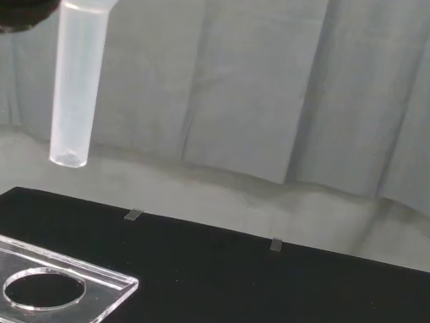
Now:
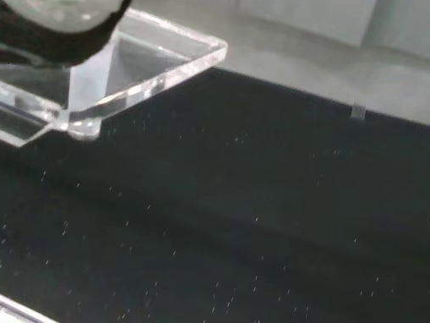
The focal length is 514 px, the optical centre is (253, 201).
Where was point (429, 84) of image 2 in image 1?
[344, 208]
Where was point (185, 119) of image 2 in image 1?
[137, 265]
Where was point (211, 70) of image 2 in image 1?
[160, 218]
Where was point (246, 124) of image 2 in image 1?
[185, 264]
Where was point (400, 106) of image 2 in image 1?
[323, 226]
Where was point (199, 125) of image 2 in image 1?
[148, 269]
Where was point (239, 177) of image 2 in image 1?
[177, 310]
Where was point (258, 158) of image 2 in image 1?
[193, 293]
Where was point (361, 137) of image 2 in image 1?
[276, 267]
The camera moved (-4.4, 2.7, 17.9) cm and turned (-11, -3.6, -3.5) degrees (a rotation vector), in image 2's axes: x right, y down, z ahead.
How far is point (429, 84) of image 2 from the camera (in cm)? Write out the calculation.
In image 1: (344, 208)
Lens distortion: small
With the camera's turn undone = (344, 208) rotated by (11, 3.6, 3.5) degrees = (382, 115)
Shift in x = 382 - 429 = -47 px
Pixels from centre = 382 - 253 = 129 px
Depth = (focal length * move right - pixels from centre * move ahead) / shift = (514 * (-4.4) - 129 * 17.9) / (-47) = (-2261.6 - 2309.1) / (-47) = -4570.7 / (-47) = 97.2 cm
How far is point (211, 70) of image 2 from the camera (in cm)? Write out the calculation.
In image 1: (160, 218)
Lens distortion: small
With the camera's turn undone = (160, 218) rotated by (11, 3.6, 3.5) degrees = (194, 114)
Shift in y = 114 - 70 = 44 px
Pixels from centre = 114 - 201 = -87 px
Depth = (focal length * move down - pixels from centre * move ahead) / shift = (514 * 2.7 - (-87) * 17.9) / 44 = (1387.8 - (-1557.3)) / 44 = 2945.1 / 44 = 66.9 cm
